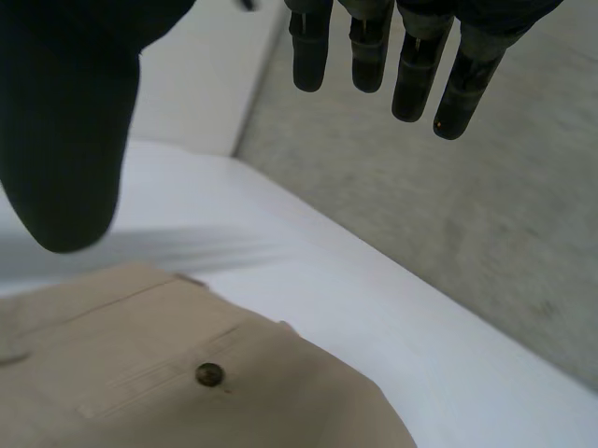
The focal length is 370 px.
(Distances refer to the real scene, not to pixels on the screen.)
Q1. How far is the point at <402, 321> away from the point at <440, 388>? Round it.
A1. about 0.12m

Q2. Please report the distance between the lens and the point at <402, 321>. Round it.
A2. about 0.51m

Q3. Depth ordering question: the point at <545, 411> in front of the point at <506, 296> relative to the camera? Reply YES or NO.
A3. YES

Q4. How far from the camera would you say the point at <265, 160> is? Round it.
A4. about 0.95m

